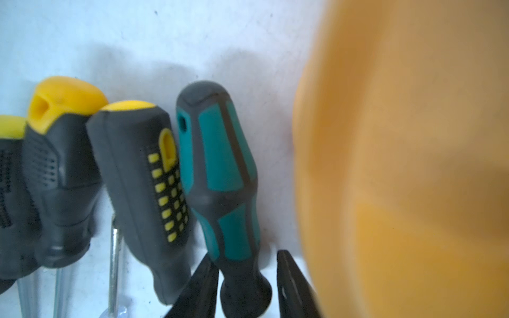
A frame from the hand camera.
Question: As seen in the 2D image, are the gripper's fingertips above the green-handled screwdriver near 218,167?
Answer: no

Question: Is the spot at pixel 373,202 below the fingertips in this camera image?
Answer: no

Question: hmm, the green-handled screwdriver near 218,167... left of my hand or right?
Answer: left

